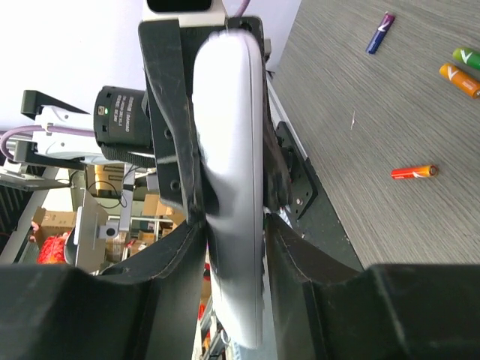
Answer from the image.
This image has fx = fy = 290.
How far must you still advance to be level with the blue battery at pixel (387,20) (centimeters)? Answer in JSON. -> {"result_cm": 26}
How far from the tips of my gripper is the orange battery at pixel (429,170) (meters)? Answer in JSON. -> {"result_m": 0.20}
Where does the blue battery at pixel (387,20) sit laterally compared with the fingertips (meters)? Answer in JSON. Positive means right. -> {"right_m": 0.16}
